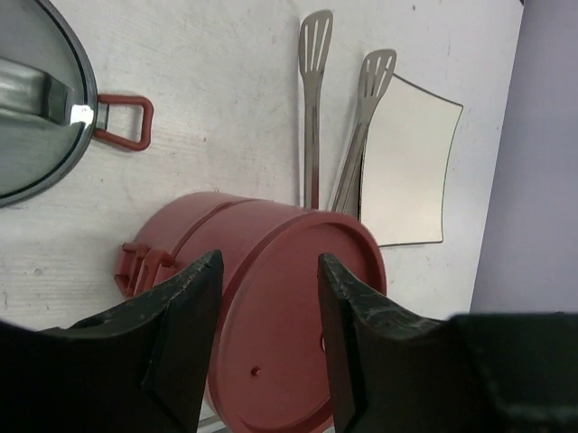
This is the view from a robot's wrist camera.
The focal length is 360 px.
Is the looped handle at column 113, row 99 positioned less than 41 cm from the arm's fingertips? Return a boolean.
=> True
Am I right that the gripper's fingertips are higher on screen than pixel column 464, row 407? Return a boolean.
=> True
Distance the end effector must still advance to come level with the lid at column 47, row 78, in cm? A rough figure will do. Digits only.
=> 9
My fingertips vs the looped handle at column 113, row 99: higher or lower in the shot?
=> Lower
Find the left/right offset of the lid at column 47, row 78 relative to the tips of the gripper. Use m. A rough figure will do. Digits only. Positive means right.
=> -0.12
